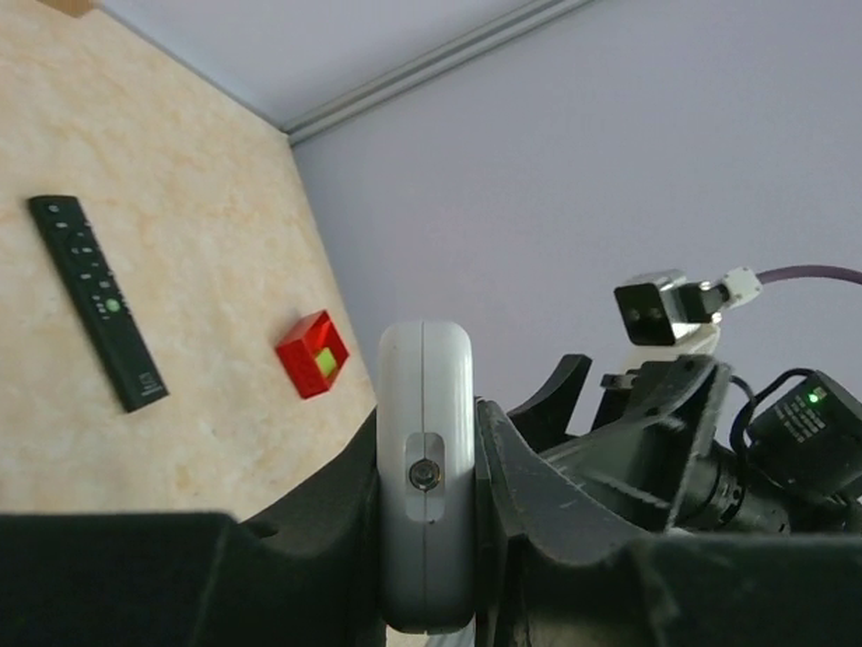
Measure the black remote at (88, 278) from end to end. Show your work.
True size: about 15.0 cm
Opposite edges: (49, 195), (148, 404)
Size in pixels = sqrt((148 - 49)^2 + (404 - 195)^2) = 231 px
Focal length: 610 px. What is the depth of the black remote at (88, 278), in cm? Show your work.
Depth = focal length * true size / size in pixels = 610 * 15.0 / 231 = 39.6 cm
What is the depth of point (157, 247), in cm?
50.0
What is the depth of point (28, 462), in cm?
32.5
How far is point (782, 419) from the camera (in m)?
0.340
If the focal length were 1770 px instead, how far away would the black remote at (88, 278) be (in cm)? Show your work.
Depth = focal length * true size / size in pixels = 1770 * 15.0 / 231 = 114.9 cm
